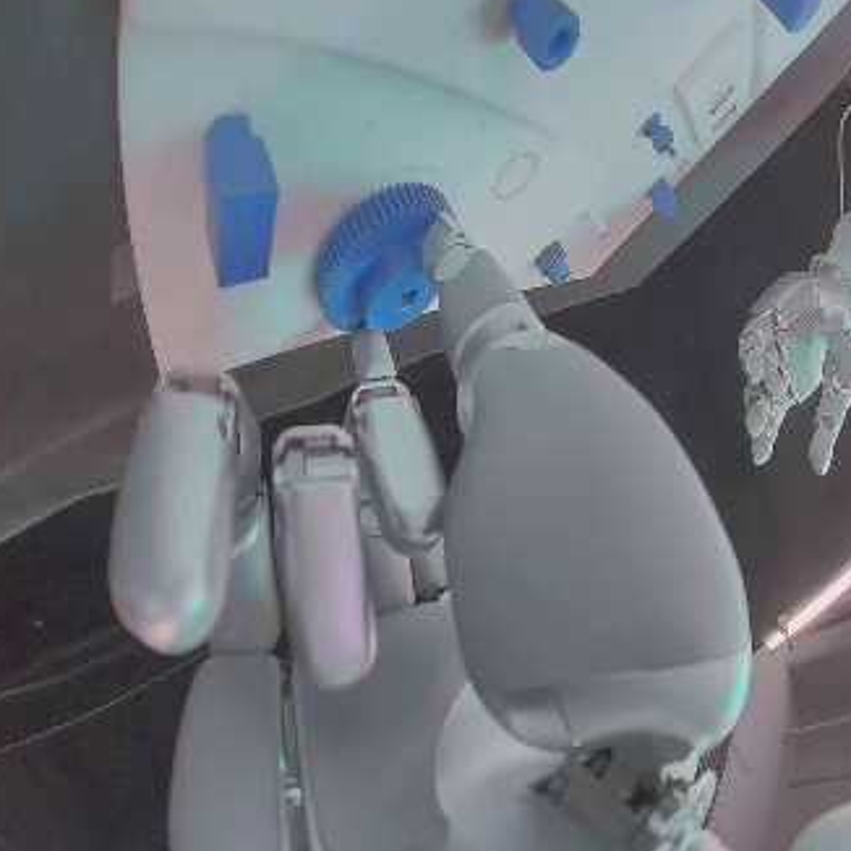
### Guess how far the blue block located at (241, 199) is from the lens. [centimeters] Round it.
The range from the camera to the blue block located at (241, 199) is 6cm.

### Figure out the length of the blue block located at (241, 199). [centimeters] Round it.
The true length of the blue block located at (241, 199), not its pixel size, is 3cm.

